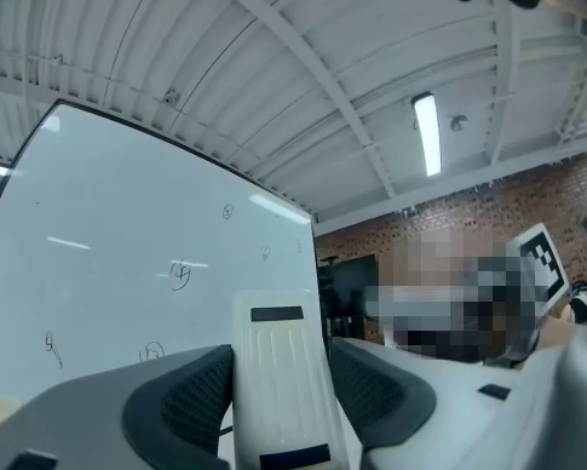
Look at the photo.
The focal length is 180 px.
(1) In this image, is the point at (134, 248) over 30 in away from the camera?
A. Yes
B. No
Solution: B
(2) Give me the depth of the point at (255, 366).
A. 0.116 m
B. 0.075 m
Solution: B
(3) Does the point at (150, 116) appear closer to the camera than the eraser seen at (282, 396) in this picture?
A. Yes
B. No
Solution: B
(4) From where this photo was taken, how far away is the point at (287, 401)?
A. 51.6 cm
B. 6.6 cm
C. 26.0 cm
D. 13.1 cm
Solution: B
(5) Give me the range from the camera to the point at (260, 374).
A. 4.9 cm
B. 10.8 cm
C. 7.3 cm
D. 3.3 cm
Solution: C
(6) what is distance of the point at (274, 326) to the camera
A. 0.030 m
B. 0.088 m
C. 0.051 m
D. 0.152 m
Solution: B
